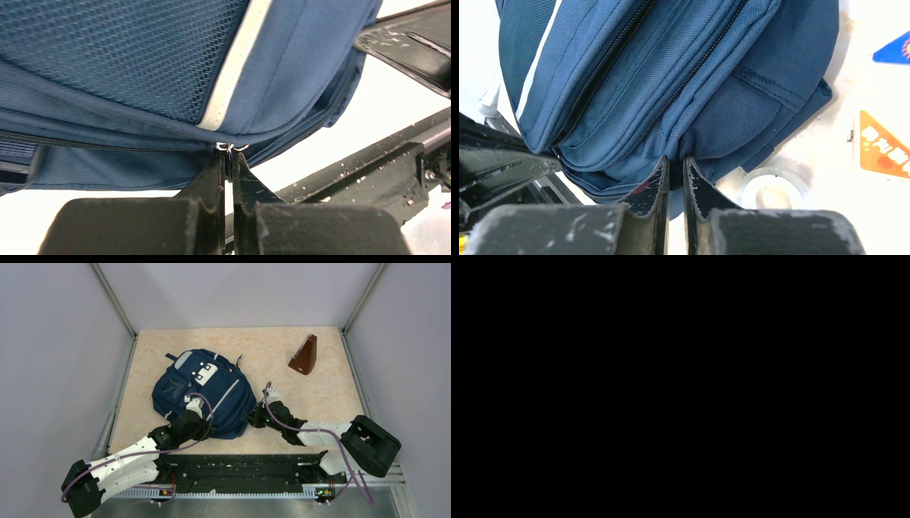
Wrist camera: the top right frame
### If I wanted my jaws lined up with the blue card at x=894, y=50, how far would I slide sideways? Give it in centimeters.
right 11.3 cm

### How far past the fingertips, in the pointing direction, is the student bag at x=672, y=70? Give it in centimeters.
about 1.9 cm

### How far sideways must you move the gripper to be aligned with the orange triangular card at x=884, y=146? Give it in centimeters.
right 10.7 cm

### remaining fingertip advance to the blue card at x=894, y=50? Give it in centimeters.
about 2.6 cm

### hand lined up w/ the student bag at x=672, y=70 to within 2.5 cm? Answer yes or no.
no

